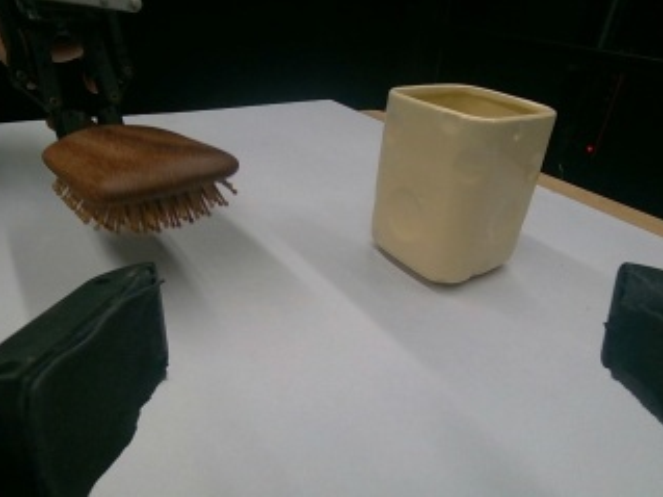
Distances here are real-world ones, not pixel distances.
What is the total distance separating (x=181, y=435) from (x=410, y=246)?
170 millimetres

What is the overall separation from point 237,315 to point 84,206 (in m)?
0.109

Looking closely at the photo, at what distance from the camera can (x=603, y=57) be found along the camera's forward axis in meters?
1.013

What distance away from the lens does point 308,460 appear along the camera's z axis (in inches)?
7.13

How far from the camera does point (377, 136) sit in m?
0.576

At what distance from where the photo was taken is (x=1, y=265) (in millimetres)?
285

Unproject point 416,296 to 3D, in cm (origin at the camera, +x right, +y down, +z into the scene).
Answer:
(5.3, 3.0, 28.1)

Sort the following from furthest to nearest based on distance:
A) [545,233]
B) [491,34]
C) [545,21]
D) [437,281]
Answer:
[545,21] > [491,34] > [545,233] > [437,281]

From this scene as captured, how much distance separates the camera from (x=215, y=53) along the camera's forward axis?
941mm

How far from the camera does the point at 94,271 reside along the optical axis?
0.933ft

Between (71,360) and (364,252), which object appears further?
(364,252)

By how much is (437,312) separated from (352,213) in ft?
0.450

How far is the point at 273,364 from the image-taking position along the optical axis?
0.739 feet

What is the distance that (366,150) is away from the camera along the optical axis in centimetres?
51.9

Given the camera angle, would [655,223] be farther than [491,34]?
No

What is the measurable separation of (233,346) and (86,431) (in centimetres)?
17.3

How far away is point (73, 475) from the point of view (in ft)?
0.204

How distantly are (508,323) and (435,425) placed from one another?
0.306ft

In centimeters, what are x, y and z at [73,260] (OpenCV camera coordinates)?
(-16.5, 0.8, 29.4)

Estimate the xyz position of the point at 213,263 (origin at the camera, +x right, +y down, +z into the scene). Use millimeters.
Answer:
(-78, 10, 300)

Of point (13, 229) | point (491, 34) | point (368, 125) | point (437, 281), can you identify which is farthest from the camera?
point (491, 34)

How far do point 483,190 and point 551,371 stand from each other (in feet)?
0.338

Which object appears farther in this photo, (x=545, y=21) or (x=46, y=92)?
(x=545, y=21)
